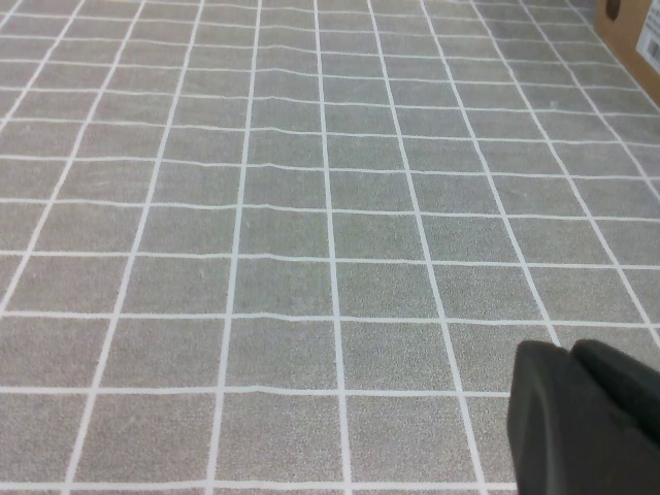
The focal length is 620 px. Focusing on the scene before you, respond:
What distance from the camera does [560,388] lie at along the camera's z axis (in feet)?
0.31

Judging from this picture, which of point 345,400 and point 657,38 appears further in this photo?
point 657,38

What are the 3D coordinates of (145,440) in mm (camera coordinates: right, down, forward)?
(-77, 77, 269)

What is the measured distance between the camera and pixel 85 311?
31.8 cm

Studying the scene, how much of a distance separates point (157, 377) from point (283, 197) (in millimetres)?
153

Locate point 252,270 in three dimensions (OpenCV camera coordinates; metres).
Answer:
(-0.042, 0.005, 0.350)

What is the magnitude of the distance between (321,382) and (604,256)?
20.2cm

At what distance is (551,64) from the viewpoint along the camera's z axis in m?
0.58

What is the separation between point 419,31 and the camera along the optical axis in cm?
60.6

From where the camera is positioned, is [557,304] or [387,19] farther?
[387,19]

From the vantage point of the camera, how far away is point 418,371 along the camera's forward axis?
308 mm

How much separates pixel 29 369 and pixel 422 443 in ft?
0.60

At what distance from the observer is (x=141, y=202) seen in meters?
0.39

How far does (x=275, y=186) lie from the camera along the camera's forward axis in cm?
40.9

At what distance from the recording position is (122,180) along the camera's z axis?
1.310ft

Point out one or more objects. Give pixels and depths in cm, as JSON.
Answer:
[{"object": "box", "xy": [629, 26], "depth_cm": 56.1}]

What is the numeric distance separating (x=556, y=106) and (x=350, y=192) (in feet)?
0.72

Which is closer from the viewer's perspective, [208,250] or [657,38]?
[208,250]
